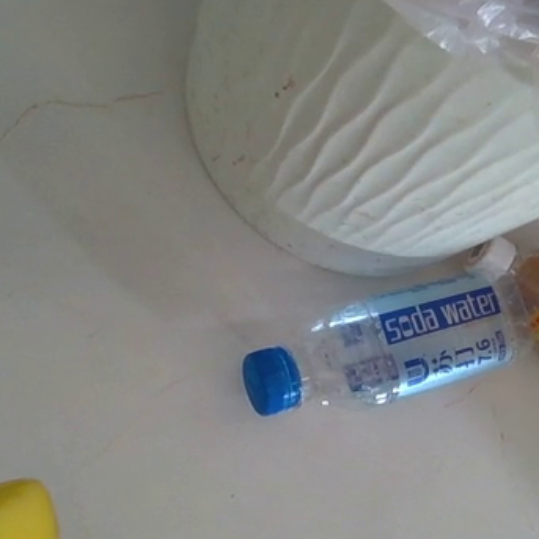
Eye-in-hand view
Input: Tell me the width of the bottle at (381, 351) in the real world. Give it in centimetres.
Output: Probably around 5.1 cm.
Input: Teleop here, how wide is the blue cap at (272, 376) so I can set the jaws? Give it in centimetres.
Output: Close to 2.8 cm.
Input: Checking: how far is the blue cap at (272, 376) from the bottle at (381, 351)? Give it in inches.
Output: Looks like 2.2 in.
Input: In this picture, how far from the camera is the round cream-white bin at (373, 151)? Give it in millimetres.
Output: Depth: 239 mm.
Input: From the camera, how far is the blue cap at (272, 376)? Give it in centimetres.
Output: Its depth is about 29.2 cm.
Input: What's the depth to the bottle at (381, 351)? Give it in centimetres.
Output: About 30.4 cm.
